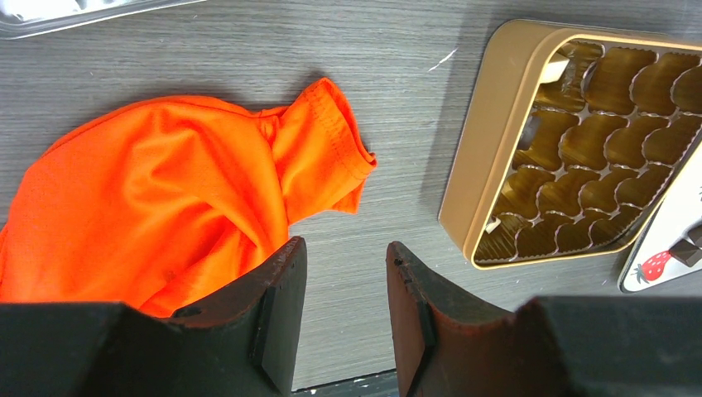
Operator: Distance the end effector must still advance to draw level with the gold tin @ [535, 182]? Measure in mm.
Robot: 103 millimeters forward.
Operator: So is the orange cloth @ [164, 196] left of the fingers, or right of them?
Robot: Left, I think.
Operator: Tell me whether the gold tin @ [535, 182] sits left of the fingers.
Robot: No.
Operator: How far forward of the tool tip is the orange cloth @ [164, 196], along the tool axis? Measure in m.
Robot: I'd say 0.065 meters.
